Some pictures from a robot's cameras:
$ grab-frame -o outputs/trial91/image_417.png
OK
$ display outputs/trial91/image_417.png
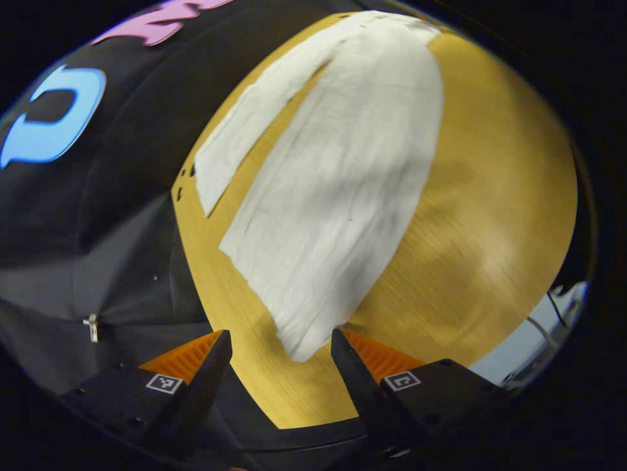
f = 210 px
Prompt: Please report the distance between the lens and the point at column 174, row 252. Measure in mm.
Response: 588 millimetres

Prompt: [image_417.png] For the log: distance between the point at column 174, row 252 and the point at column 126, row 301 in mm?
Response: 261 millimetres

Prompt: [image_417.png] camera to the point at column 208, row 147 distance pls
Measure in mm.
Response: 404 millimetres

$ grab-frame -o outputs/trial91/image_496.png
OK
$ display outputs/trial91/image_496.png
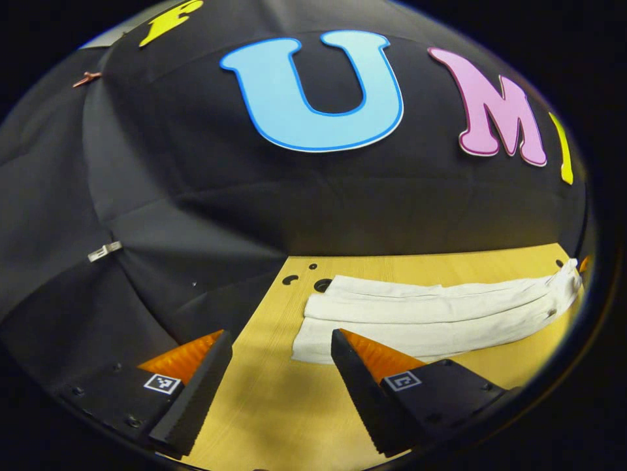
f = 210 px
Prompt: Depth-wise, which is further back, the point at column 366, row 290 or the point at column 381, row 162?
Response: the point at column 366, row 290

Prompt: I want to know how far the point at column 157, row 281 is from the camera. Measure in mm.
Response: 486 millimetres

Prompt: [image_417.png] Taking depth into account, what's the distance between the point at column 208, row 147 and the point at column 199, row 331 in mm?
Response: 647 millimetres

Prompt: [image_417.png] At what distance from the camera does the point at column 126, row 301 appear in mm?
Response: 424 millimetres

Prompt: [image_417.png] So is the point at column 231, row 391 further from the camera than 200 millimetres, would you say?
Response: yes

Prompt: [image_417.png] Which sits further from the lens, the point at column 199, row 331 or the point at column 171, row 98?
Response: the point at column 199, row 331

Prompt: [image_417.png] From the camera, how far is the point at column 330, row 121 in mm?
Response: 211 millimetres

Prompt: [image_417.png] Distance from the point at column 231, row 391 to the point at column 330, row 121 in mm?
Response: 810 millimetres

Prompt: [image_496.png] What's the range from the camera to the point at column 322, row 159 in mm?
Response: 398 millimetres

